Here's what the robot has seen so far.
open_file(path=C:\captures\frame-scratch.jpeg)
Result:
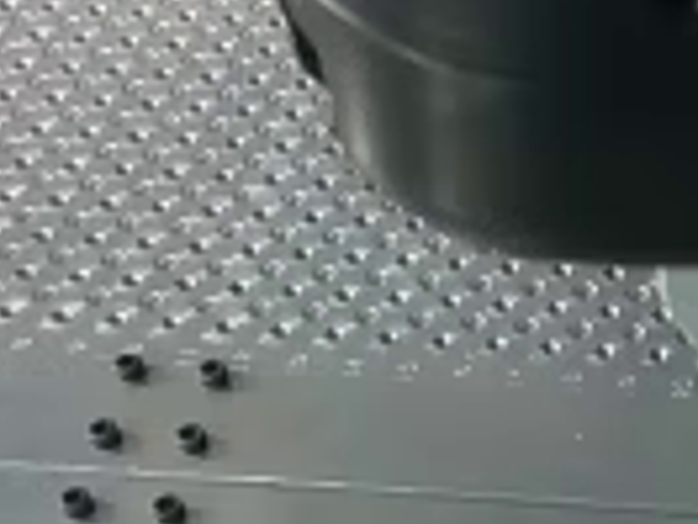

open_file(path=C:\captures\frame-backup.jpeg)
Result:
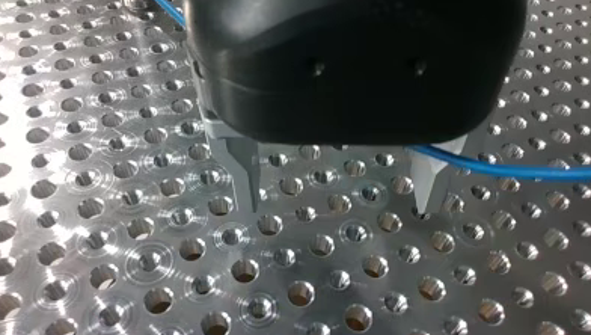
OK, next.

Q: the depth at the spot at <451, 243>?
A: 16.9 centimetres.
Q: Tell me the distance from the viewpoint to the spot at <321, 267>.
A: 15.9 centimetres.
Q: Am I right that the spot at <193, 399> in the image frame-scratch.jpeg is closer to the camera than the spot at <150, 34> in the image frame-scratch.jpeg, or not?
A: Yes.
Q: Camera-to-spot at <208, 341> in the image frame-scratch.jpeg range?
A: 60.7 centimetres.
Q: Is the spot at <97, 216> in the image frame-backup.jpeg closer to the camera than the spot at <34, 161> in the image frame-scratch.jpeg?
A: Yes.
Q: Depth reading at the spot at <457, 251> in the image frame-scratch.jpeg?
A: 62.5 centimetres.
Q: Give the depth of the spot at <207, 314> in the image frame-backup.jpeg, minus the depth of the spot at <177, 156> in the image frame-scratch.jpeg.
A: -53.7 centimetres.
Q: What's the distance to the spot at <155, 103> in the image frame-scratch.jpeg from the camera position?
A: 70.8 centimetres.
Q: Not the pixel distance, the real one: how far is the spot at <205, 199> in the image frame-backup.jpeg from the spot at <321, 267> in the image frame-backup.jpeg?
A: 5.1 centimetres.
